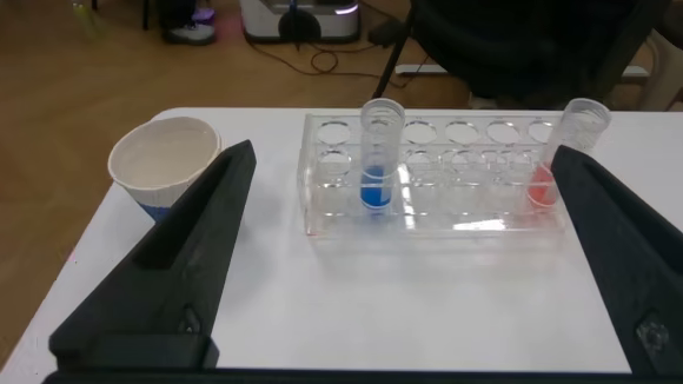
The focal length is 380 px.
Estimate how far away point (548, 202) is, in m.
0.324
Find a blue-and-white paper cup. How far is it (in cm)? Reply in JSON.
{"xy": [164, 166], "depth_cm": 29.7}
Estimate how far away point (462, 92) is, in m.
1.671
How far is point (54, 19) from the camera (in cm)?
202.8
